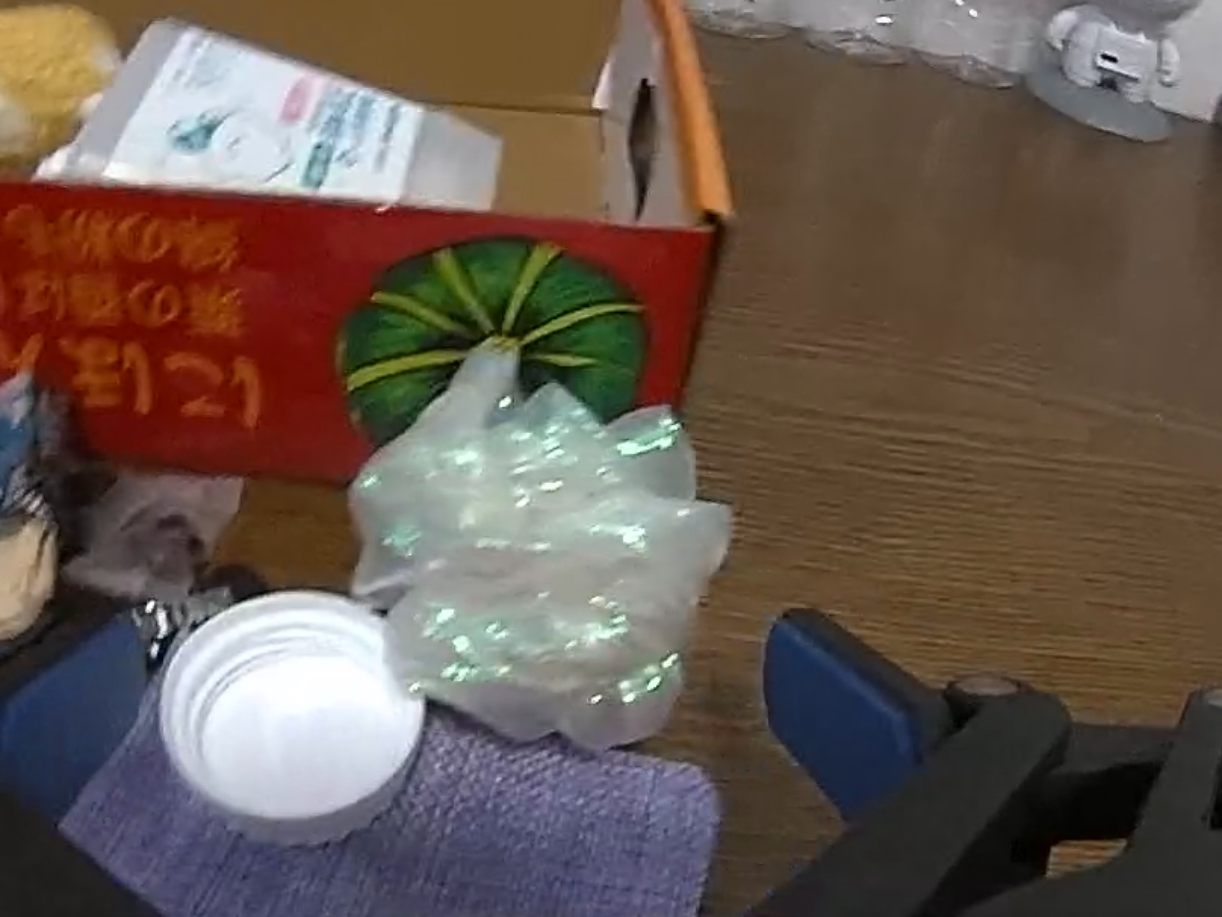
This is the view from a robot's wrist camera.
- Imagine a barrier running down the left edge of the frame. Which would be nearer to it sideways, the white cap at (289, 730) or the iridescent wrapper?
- the white cap
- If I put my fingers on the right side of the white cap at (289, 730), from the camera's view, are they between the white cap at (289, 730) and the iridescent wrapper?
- yes
